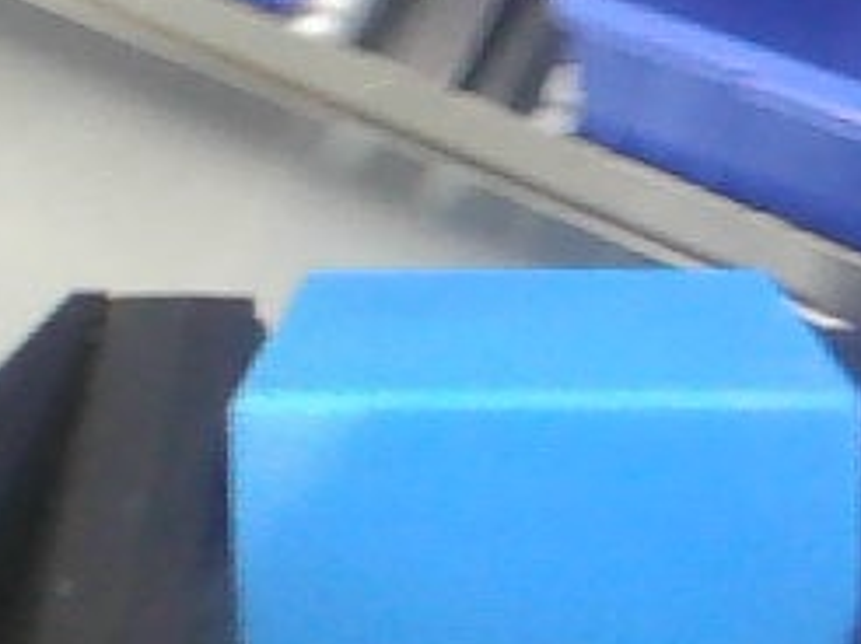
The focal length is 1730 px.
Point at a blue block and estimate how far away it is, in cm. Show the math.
Location: (551, 509)
Endpoints: (246, 626), (855, 626)
Apparent size = 855 - 246 = 609 px
True size ~ 3.3 cm
Distance from the camera = focal length * true size / apparent size = 1730 * 3.3 / 609 = 9.4 cm
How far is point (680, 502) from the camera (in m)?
0.093
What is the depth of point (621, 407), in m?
0.092
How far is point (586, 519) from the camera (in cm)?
9.3
